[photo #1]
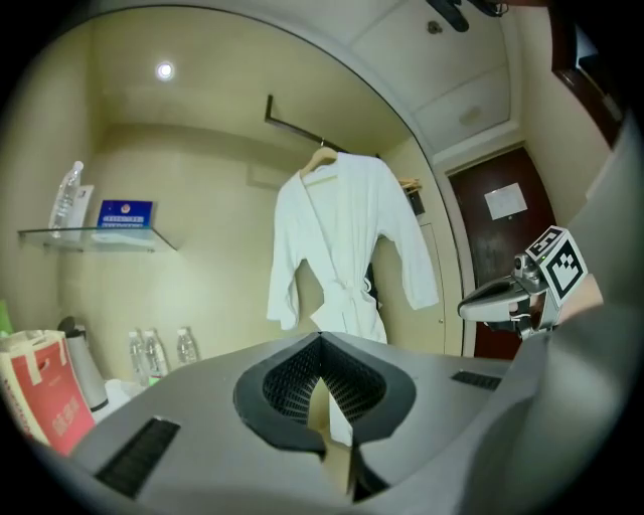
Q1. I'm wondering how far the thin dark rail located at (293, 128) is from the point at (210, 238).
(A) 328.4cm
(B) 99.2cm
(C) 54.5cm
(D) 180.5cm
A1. C

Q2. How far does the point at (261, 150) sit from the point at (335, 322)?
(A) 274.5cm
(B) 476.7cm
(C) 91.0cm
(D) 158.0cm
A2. C

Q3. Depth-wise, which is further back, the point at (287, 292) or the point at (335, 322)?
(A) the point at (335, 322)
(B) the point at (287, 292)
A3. B

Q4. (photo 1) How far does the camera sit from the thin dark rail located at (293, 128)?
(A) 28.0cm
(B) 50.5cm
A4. B

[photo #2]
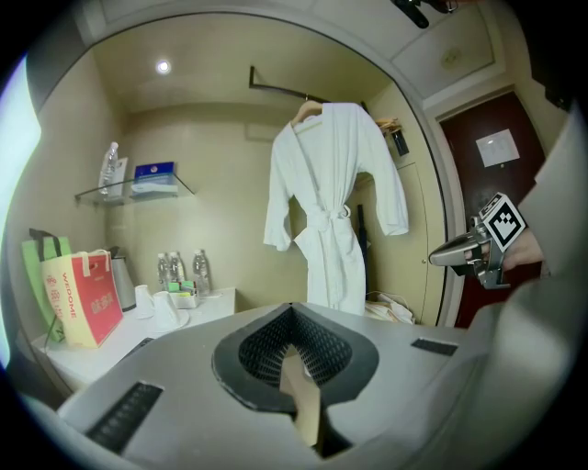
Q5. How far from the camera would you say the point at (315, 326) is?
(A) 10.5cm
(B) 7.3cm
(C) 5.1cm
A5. B

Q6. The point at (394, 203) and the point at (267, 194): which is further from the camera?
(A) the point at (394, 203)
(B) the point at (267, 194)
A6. B

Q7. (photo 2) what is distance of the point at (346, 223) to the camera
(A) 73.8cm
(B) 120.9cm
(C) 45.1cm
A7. C

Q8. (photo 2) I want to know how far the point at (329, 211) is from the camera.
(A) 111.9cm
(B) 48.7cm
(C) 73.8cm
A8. B

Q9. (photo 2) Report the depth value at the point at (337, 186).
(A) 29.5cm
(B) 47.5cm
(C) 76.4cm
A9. B

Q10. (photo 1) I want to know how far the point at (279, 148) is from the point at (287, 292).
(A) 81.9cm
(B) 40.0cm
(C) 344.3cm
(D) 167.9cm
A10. A

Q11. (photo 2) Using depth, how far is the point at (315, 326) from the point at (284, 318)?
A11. 2.5cm

